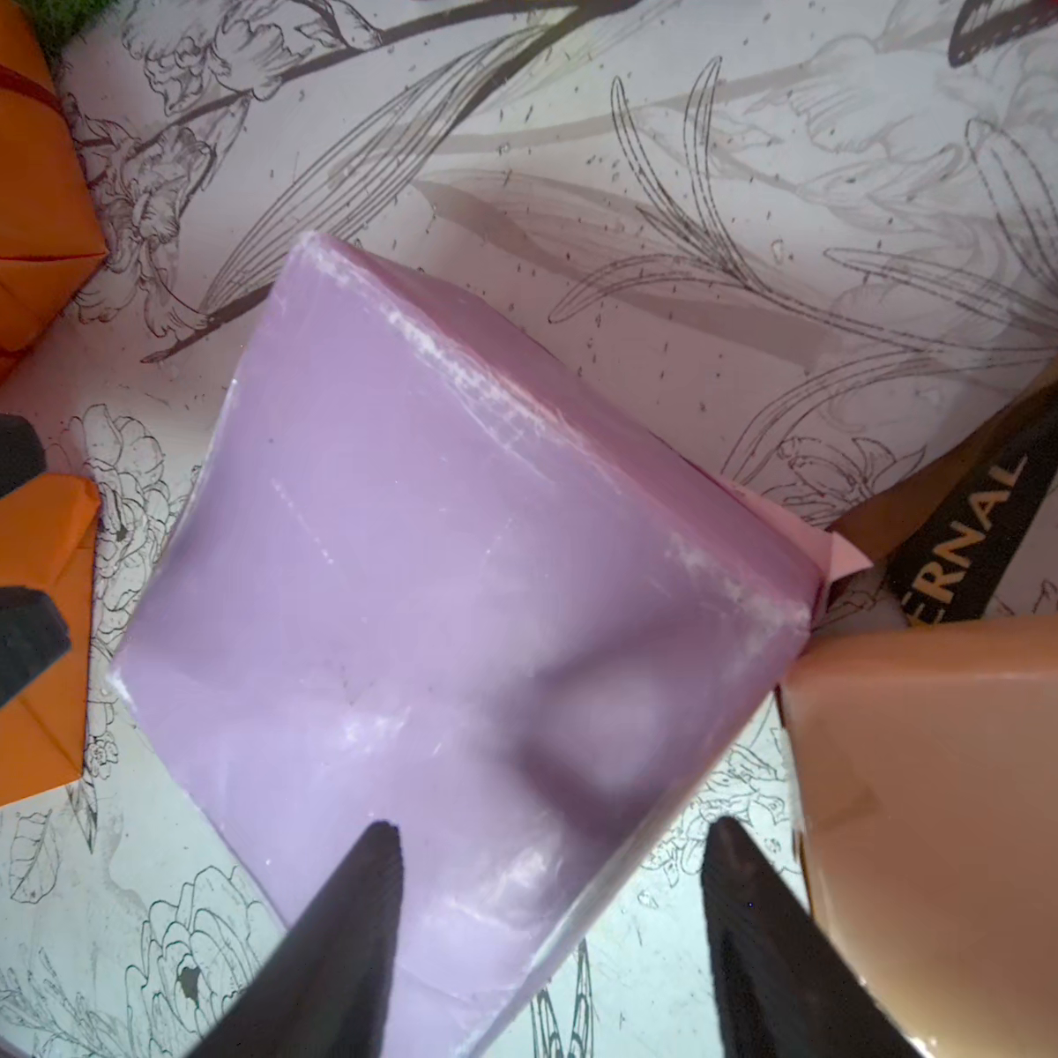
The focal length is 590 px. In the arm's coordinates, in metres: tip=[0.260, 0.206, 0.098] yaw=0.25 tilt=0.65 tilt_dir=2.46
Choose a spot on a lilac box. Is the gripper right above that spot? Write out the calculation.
Lilac box: at (467, 626)
Going straight down, the gripper lands at: (584, 819)
Gap right in the picture ~ -0.024 m
Gap up in the picture ~ 0.031 m
Picture right, in the arm's axes = (cos(yaw), sin(yaw)) = (cos(0.25), sin(0.25)) = (0.969, 0.247)
Picture up, in the arm's axes = (-sin(yaw), cos(yaw)) = (-0.247, 0.969)
Move = gap right * picture right + gap up * picture up = -0.024 * (0.969, 0.247) + 0.031 * (-0.247, 0.969) = (-0.031, 0.024) m
New position = tip + move = (0.260, 0.206) + (-0.031, 0.024) = (0.229, 0.230) m
Length of the move = sqrt((-0.031)**2 + 0.024**2) = 0.039 m
Lined up (within 0.02 m)? 0.039 >= 0.02, so no
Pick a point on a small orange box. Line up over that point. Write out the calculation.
Small orange box: at (26, 541)
Going straight down, the gripper lands at: (584, 819)
Gap right in the picture ~ -0.282 m
Gap up in the picture ~ 0.045 m
Picture right, in the arm's axes = (cos(yaw), sin(yaw)) = (cos(0.25), sin(0.25)) = (0.969, 0.247)
Picture up, in the arm's axes = (-sin(yaw), cos(yaw)) = (-0.247, 0.969)
Move = gap right * picture right + gap up * picture up = -0.282 * (0.969, 0.247) + 0.045 * (-0.247, 0.969) = (-0.284, -0.026) m
New position = tip + move = (0.260, 0.206) + (-0.284, -0.026) = (-0.024, 0.180) m
Length of the move = sqrt((-0.284)**2 + (-0.026)**2) = 0.285 m
Lined up before the move (within 0.02 m)? 0.285 >= 0.02, so no
